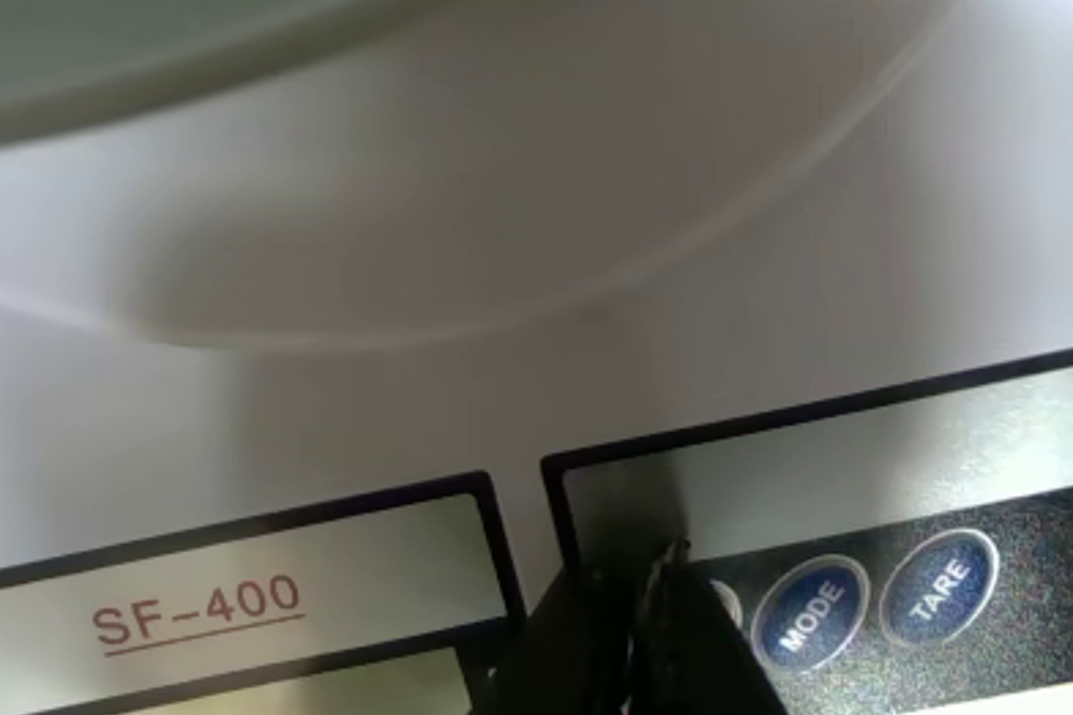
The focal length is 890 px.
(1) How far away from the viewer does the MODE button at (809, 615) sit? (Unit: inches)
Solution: approximately 4 in
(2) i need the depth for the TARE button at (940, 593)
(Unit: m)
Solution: approximately 0.10 m
